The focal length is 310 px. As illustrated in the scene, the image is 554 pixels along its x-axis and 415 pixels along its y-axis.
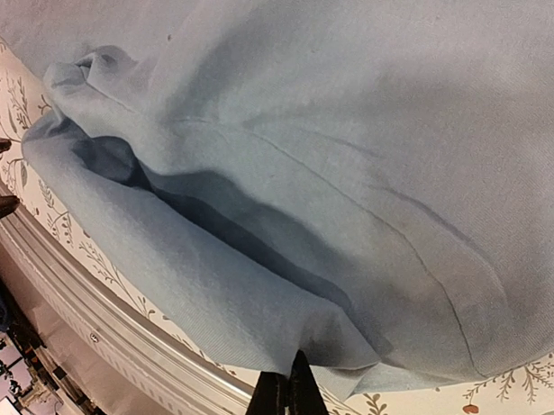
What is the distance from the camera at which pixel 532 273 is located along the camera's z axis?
0.218 ft

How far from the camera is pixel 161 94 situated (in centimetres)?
7.9

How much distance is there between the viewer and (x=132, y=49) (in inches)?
3.82

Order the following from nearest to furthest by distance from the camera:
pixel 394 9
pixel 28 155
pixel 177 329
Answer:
1. pixel 394 9
2. pixel 28 155
3. pixel 177 329

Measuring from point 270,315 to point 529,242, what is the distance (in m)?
0.076

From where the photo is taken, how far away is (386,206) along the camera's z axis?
3.12 inches

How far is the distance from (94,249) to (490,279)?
200 millimetres

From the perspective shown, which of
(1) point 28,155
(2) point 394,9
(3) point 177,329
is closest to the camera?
(2) point 394,9

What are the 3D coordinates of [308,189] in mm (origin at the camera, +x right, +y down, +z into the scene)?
(9, -5, 87)

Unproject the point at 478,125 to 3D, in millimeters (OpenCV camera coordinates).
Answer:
(48, -20, 61)

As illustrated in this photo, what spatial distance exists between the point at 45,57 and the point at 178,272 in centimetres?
15.2

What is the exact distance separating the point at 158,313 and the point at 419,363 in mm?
136

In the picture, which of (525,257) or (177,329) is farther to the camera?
(177,329)

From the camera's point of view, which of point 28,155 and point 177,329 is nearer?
point 28,155

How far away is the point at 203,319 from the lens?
0.083 metres

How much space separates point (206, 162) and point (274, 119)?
0.026 m

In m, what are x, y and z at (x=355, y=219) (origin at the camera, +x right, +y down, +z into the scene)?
(0.022, 0.003, 0.085)

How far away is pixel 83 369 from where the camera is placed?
0.368 m

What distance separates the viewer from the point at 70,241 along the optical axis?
18.3 cm

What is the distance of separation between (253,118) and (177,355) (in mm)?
158

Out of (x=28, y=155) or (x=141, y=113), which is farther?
(x=28, y=155)

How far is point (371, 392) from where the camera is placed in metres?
0.110

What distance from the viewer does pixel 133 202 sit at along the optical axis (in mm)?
91
